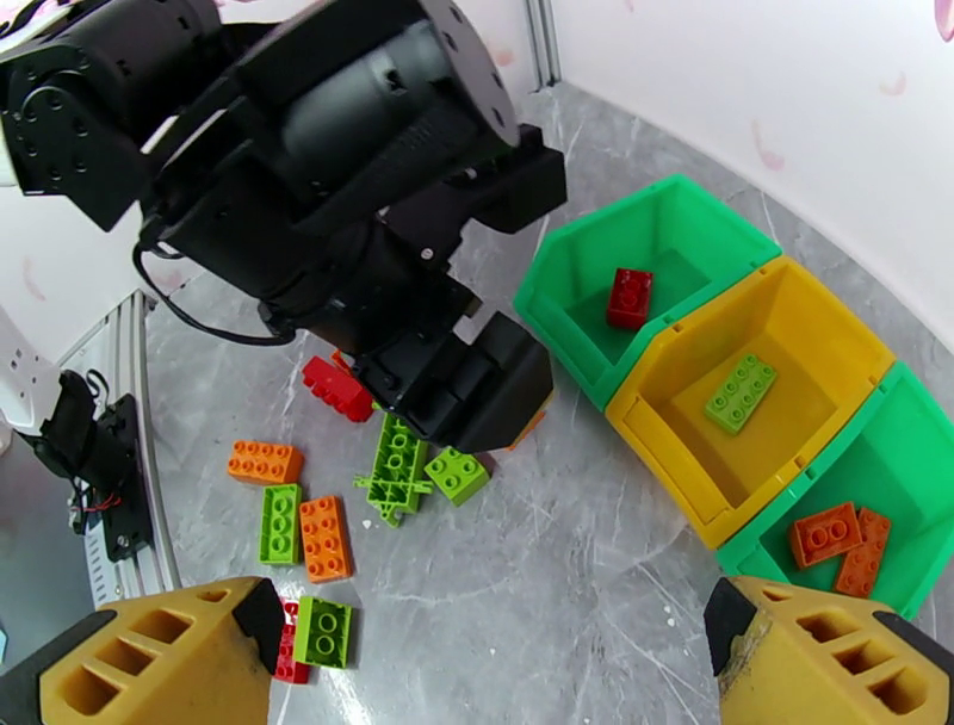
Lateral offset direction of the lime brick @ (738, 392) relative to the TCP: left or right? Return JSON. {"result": "right"}
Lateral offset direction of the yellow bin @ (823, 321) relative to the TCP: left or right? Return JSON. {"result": "right"}
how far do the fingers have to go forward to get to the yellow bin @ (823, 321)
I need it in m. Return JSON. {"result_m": 0.226}
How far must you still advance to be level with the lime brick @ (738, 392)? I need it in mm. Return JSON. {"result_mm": 231}
